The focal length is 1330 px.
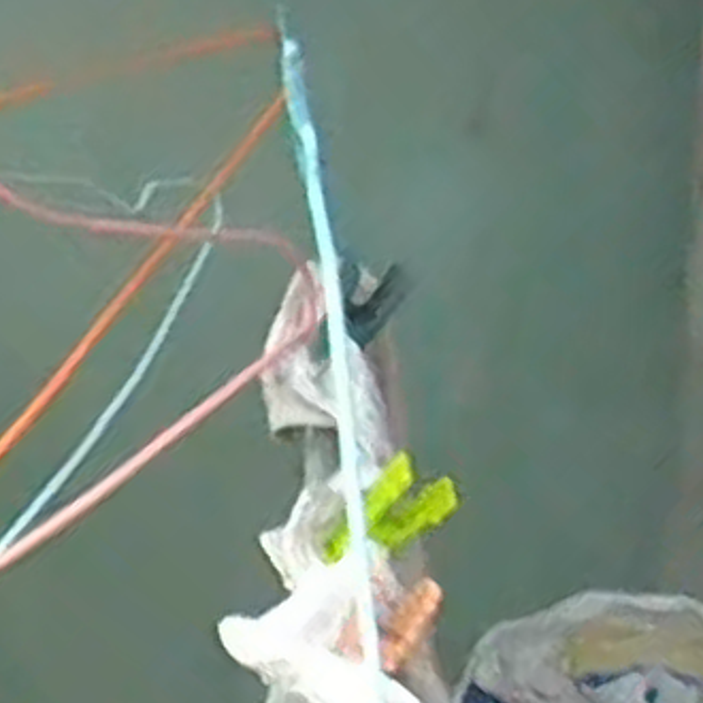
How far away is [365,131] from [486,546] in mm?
400

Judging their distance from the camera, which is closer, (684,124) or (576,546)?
(684,124)

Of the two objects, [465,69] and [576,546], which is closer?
[465,69]

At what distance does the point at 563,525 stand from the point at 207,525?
0.32 meters

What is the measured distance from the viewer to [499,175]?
1.03 m

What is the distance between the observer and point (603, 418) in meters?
1.11

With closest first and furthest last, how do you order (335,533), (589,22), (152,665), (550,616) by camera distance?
(335,533) → (589,22) → (550,616) → (152,665)

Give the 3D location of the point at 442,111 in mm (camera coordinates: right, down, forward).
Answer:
(69, -180, 1017)

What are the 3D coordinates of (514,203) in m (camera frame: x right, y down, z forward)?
(0.127, -0.114, 1.038)

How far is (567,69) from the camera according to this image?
36.93 inches

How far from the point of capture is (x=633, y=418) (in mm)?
1093

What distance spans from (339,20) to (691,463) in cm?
45.2

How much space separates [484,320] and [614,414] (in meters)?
0.13

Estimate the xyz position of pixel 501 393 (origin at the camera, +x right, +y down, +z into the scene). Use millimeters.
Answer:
(130, 36, 1142)

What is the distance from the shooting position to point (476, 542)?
121.3 centimetres

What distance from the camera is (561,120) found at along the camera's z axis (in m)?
0.97

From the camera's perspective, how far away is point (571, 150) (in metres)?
0.98

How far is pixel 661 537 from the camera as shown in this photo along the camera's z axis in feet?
3.72

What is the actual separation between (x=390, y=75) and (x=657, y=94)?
0.680ft

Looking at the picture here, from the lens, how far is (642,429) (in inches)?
43.05

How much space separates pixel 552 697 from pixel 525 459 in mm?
249

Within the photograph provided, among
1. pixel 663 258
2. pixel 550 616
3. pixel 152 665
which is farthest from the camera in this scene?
pixel 152 665

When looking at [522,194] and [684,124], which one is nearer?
[684,124]
